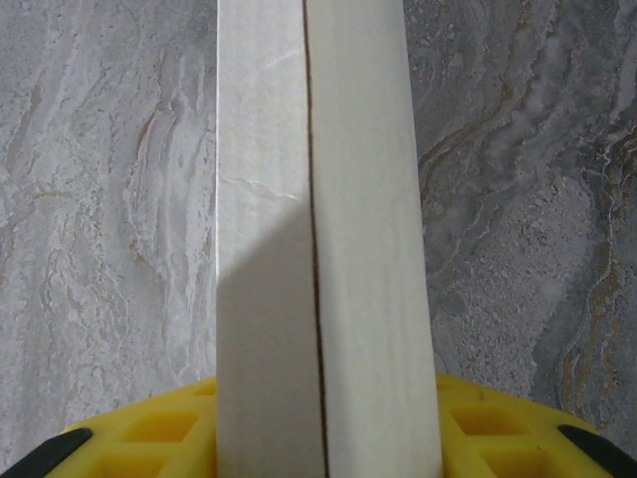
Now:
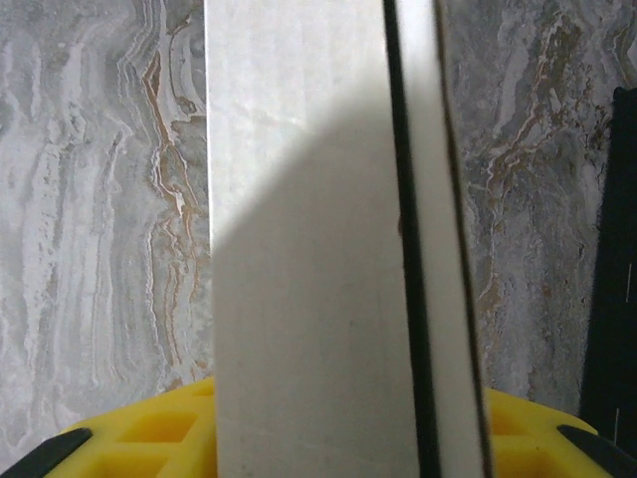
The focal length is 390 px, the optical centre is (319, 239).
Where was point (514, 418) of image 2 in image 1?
on the gripper
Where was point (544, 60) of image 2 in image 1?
out of view
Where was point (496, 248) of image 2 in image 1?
[614, 234]
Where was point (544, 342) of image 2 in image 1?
out of view
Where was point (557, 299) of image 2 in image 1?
out of view
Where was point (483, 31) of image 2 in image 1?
[598, 19]
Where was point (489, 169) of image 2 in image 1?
[605, 155]
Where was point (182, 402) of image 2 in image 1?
on the gripper
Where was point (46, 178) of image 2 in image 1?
[205, 159]
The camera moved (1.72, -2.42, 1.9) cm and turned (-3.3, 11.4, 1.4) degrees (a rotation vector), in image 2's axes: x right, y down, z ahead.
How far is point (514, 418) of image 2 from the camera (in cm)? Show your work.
Match in image 1: it moves with the camera, so can't triangulate
Estimated depth ≈ 6.7 cm
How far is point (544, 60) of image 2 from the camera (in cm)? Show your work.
Match in image 1: out of view, so can't triangulate
Estimated depth ≈ 25.0 cm
